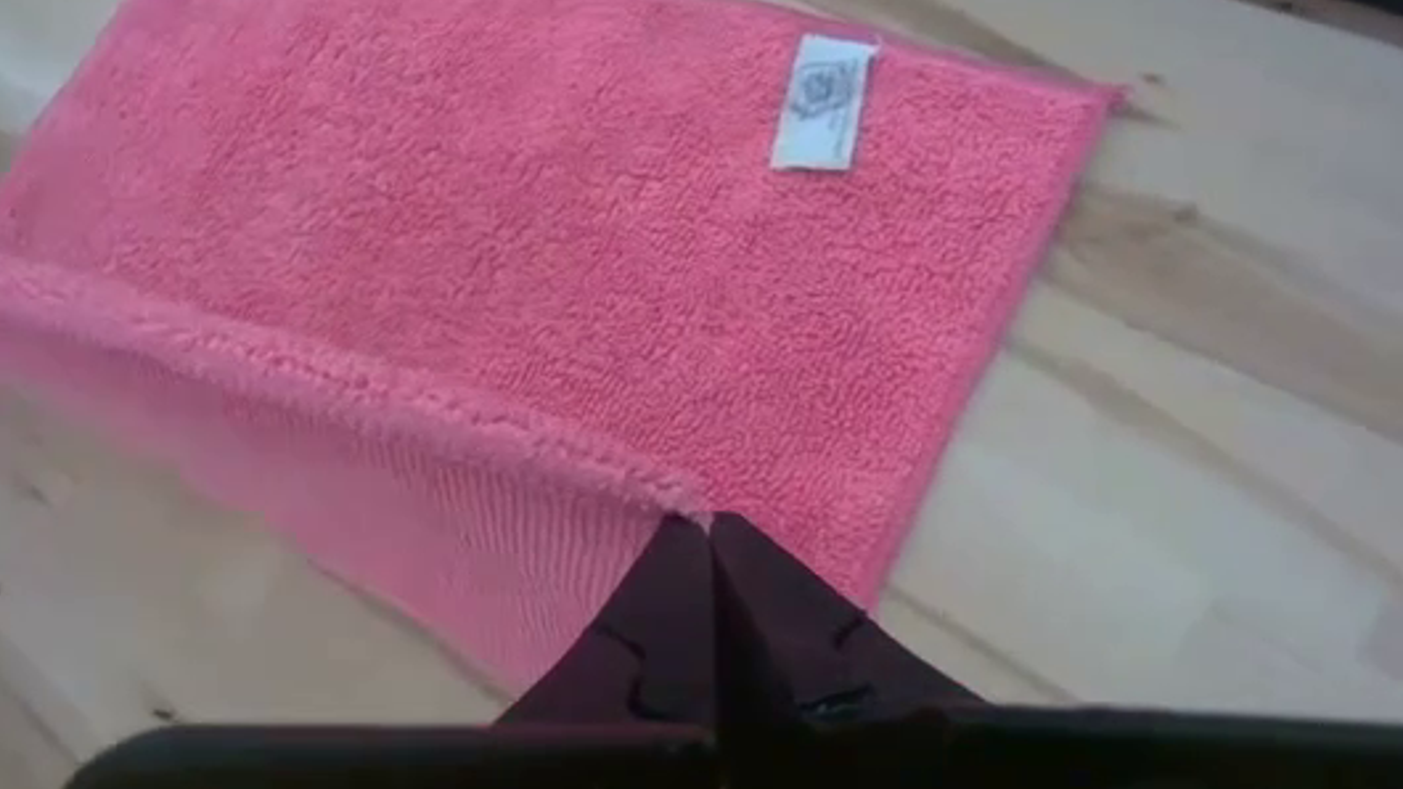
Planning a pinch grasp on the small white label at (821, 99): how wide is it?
2 centimetres.
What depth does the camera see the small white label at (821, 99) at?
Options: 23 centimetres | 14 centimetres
23 centimetres
